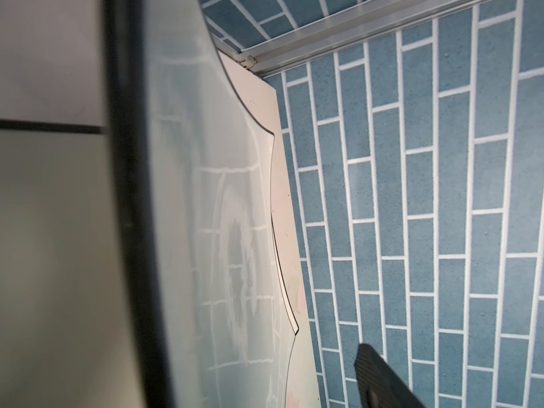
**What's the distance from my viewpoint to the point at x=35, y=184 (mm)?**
94 millimetres.

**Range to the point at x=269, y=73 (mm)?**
372 millimetres.

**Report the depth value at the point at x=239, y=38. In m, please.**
0.324 metres.

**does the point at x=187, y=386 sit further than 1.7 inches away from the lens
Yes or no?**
Yes.

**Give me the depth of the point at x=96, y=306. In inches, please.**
4.1 inches.

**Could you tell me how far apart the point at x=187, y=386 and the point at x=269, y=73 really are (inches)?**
15.3 inches.

